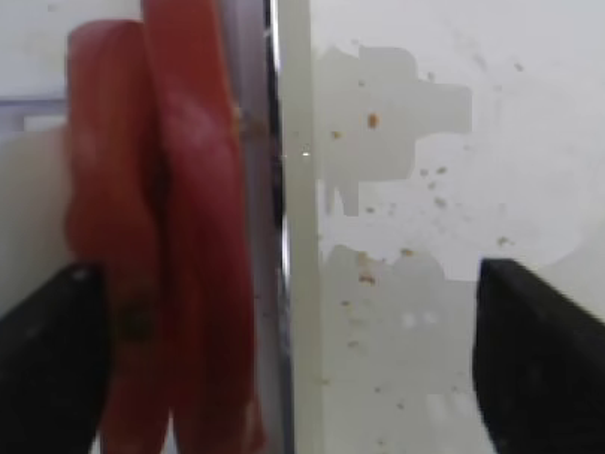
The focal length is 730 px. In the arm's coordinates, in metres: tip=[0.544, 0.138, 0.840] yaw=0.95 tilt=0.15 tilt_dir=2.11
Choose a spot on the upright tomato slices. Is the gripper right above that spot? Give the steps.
Upright tomato slices: pixel (169, 226)
Where the gripper would land: (275, 205)
Error right in the picture ≈ -0.020 m
Error up in the picture ≈ 0.015 m (as if seen from straight overhead; perspective puts the point's pixel below the landing spot)
Picture right, in the arm's axes = (cos(yaw), sin(yaw)) = (cos(0.95), sin(0.95)) = (0.582, 0.813)
Picture up, in the arm's axes = (-sin(yaw), cos(yaw)) = (-0.813, 0.582)
Move = error right × picture right + error up × picture up = -0.020 × (0.582, 0.813) + 0.015 × (-0.813, 0.582) = (-0.024, -0.008) m
New position = tip + move = (0.544, 0.138) + (-0.024, -0.008) = (0.520, 0.130) m
Length of the move = √((-0.024)² + (-0.008)²) = 0.025 m
Lined up (within 0.02 m)? 0.025 ≥ 0.02, so no
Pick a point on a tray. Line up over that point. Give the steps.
Tray: pixel (481, 120)
Where the gripper would land: (275, 205)
Error right in the picture ≈ 0.049 m
Error up in the picture ≈ 0.020 m
Picture right, in the arm's axes = (cos(yaw), sin(yaw)) = (cos(0.95), sin(0.95)) = (0.582, 0.813)
Picture up, in the arm's axes = (-sin(yaw), cos(yaw)) = (-0.813, 0.582)
Move = error right × picture right + error up × picture up = 0.049 × (0.582, 0.813) + 0.020 × (-0.813, 0.582) = (0.012, 0.051) m
New position = tip + move = (0.544, 0.138) + (0.012, 0.051) = (0.556, 0.189) m
Length of the move = √(0.012² + 0.051²) = 0.052 m
Lined up before the move (within 0.02 m)? 0.052 ≥ 0.02, so no
